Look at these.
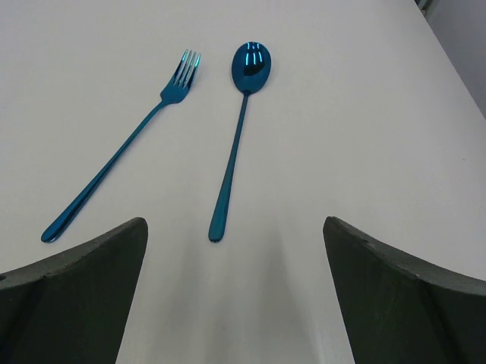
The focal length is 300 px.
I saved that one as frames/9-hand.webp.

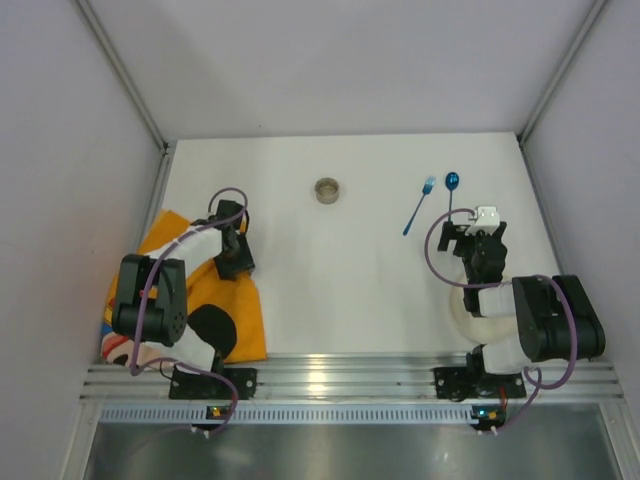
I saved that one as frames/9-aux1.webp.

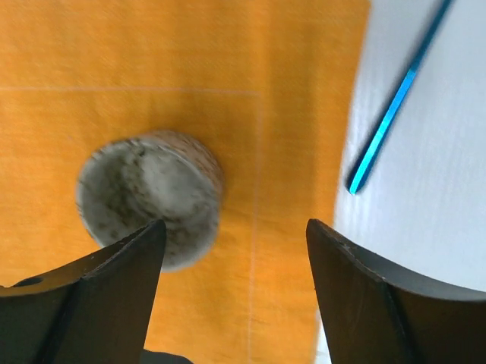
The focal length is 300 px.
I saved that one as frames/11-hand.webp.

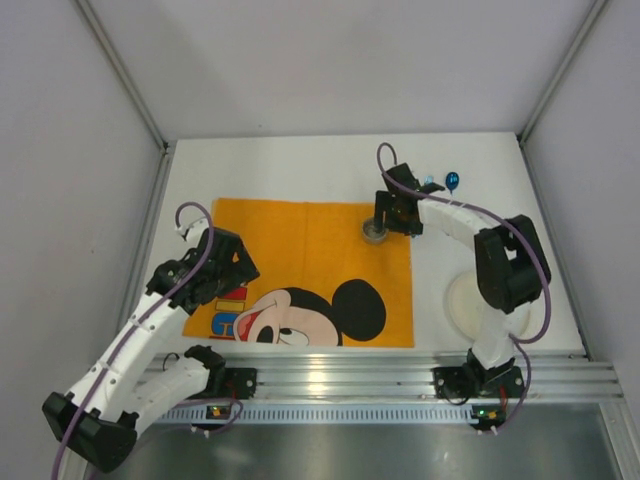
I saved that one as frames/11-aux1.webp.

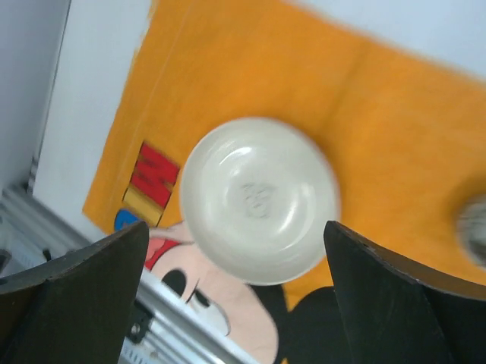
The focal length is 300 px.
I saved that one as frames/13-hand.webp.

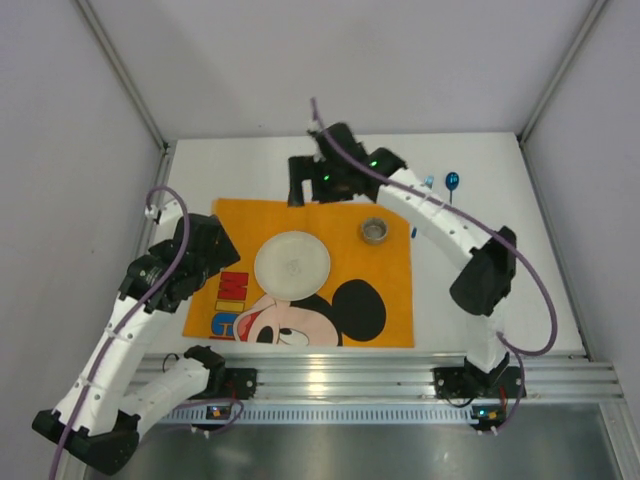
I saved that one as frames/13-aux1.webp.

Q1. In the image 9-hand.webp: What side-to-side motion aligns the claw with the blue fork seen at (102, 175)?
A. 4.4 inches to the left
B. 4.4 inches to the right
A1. A

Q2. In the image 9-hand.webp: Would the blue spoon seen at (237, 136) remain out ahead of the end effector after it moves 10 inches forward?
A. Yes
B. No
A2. B

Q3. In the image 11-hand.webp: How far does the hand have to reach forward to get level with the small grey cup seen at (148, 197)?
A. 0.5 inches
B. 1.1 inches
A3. B

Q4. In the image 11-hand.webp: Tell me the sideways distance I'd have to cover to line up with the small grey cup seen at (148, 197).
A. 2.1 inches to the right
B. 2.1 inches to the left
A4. B

